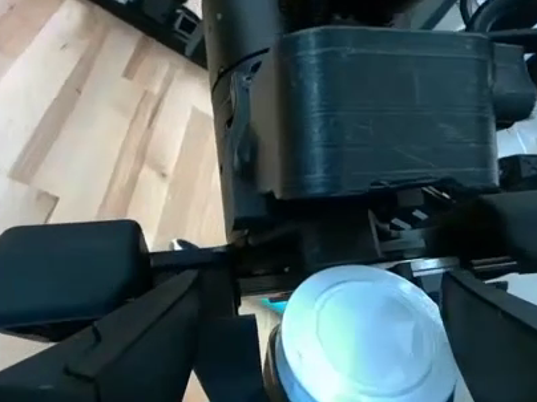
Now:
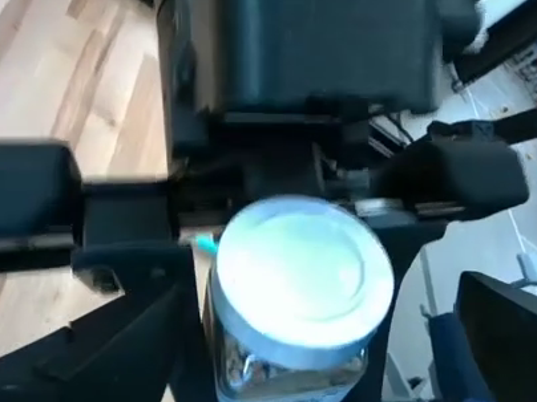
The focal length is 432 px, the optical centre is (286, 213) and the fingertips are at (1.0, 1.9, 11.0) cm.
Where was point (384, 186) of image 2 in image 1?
[439, 244]
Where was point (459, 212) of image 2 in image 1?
[516, 266]
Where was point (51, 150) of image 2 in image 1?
[123, 228]
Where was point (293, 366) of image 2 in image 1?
out of view
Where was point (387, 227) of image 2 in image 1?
[444, 287]
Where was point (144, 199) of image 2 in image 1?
[208, 271]
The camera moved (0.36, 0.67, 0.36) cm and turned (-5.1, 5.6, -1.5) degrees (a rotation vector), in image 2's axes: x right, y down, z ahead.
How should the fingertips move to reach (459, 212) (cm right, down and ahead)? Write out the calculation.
In image 1: (516, 266)
Lens distortion: small
With the camera's turn undone = (516, 266) rotated by (5.1, -5.6, 1.5) degrees = (462, 231)
Shift in y = 231 - 212 = 19 px
Pixels from centre = 231 - 213 = 18 px
Depth = (focal length * move down - pixels from centre * move ahead) / shift = (432 * 0.67 - 18 * 0.36) / 19 = (289.44 - 6.48) / 19 = 282.96 / 19 = 14.9 cm
Right of the camera = (x - centre x) * depth / focal length = (459 - 286) * 14.9 / 432 = 6.0 cm
Down from the camera = (y - centre y) * depth / focal length = (212 - 213) * 14.9 / 432 = 0.0 cm
Offset = (right, down, depth) - fingertips = (6.0, 0.0, 14.9) - (1.0, 1.9, 11.0) = (5.0, -1.9, 3.9) cm
Between the fingers? no
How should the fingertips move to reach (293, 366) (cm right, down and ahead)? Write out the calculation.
In image 1: out of view, so can't triangulate
Depth by eye ~ 9.4 cm
Right of the camera = (x - centre x) * depth / focal length = (293 - 286) * 9.4 / 432 = 0.2 cm
Down from the camera = (y - centre y) * depth / focal length = (366 - 213) * 9.4 / 432 = 3.3 cm
Offset = (right, down, depth) - fingertips = (0.2, 3.3, 9.4) - (1.0, 1.9, 11.0) = (-0.8, 1.4, -1.6) cm
Between the fingers? yes
